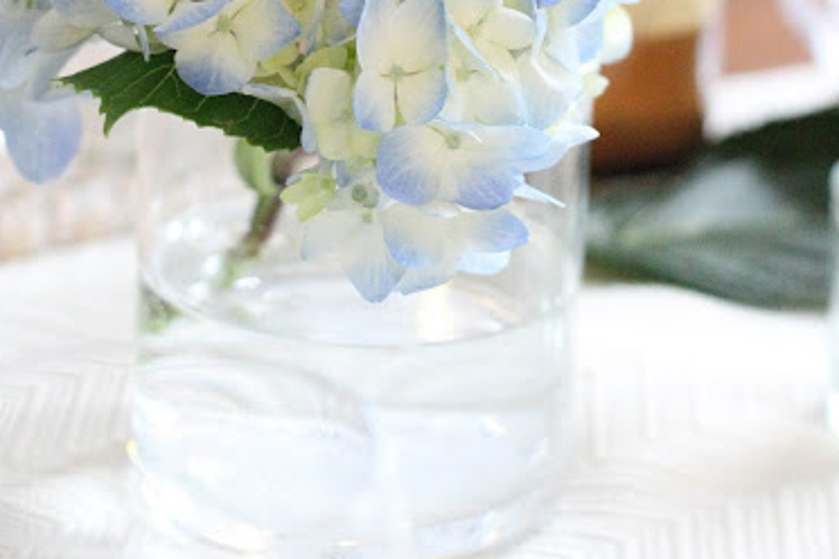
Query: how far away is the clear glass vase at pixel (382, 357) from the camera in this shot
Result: Estimated at 25.7 inches.
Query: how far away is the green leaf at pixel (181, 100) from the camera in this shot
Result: Estimated at 24.1 inches.
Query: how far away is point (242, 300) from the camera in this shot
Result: Estimated at 26.6 inches.
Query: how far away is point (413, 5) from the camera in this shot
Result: Estimated at 23.4 inches.
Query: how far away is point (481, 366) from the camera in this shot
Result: Estimated at 26.0 inches.
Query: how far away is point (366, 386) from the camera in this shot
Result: Estimated at 25.7 inches.
